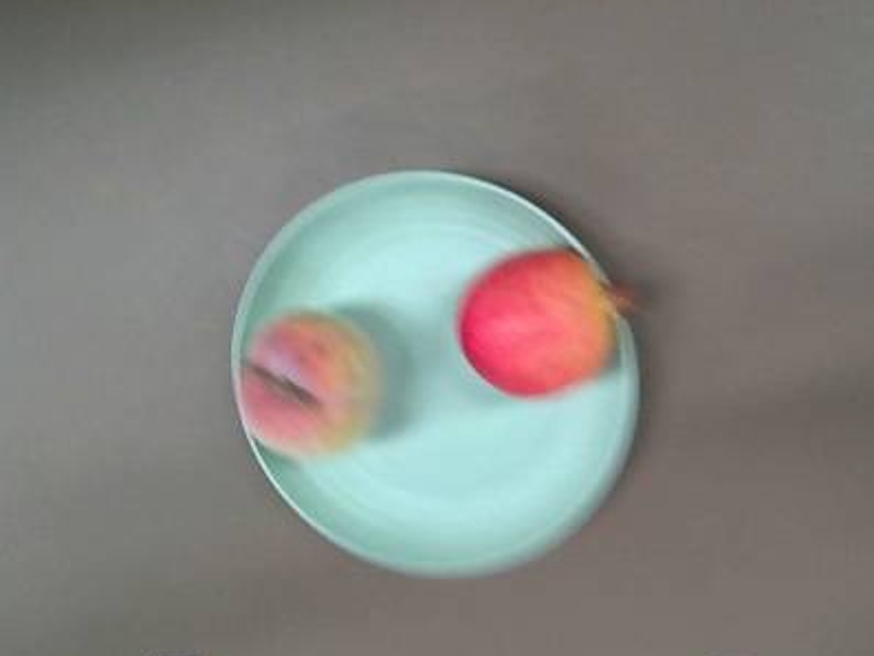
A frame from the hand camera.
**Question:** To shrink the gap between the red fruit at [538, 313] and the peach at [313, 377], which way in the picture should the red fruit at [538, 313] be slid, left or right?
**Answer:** left

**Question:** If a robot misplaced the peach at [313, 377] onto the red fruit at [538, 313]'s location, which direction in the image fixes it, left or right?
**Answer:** left

